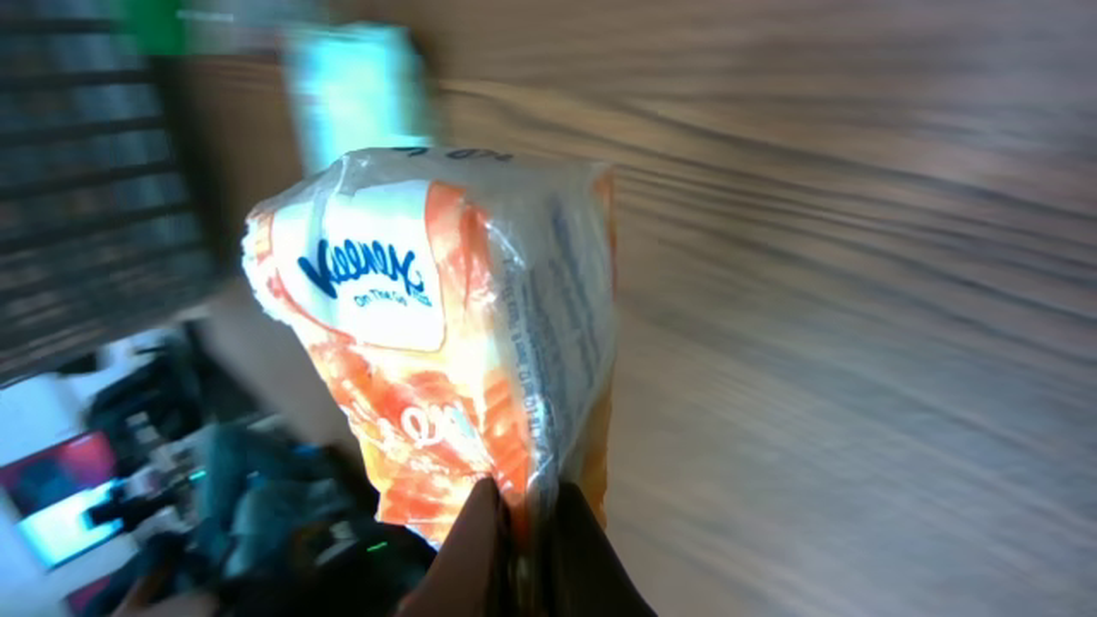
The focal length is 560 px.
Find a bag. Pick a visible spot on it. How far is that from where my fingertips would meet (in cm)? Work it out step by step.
Where the fingertips would meet: pixel (542, 510), depth ≈ 9.5 cm
Bag: pixel (429, 257), depth ≈ 7.5 cm
Forward = object depth - fingertip depth = 7.5 - 9.5 = -2.0 cm
Right of the fingertips ≈ -1.5 cm
Down from the fingertips ≈ -4.1 cm
Distance = √(forward² + right² + down²) = √((-2.0)² + (-1.5)² + (-4.1)²) = 4.8 cm
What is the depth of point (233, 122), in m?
0.46
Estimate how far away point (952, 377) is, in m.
0.15
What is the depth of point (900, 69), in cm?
13.6
